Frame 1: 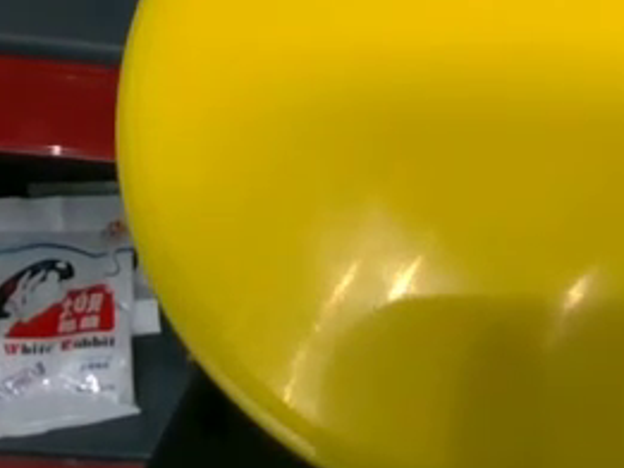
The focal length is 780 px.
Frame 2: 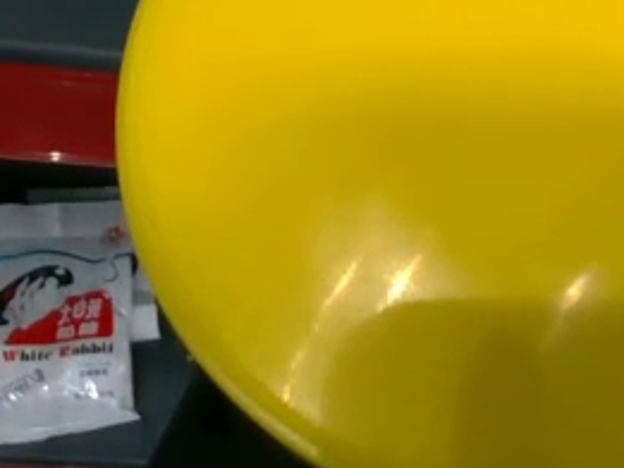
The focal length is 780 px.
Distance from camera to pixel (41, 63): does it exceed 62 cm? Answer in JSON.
{"estimate": false}
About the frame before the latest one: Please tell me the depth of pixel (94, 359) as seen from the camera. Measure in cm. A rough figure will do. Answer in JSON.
{"estimate_cm": 69}
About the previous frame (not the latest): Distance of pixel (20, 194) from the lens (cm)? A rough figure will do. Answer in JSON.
{"estimate_cm": 81}
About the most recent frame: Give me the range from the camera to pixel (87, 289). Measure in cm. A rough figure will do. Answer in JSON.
{"estimate_cm": 71}
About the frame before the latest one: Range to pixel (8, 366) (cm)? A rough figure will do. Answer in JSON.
{"estimate_cm": 69}
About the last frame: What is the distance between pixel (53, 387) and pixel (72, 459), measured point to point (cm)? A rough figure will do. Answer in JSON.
{"estimate_cm": 6}
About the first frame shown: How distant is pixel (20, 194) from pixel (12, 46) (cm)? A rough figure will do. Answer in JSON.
{"estimate_cm": 50}
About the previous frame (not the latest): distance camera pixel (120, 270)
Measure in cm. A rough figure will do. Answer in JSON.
{"estimate_cm": 72}
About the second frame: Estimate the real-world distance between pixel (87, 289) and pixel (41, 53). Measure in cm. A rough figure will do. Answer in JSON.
{"estimate_cm": 41}
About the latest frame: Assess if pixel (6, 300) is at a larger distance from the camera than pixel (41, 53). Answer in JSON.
{"estimate": true}
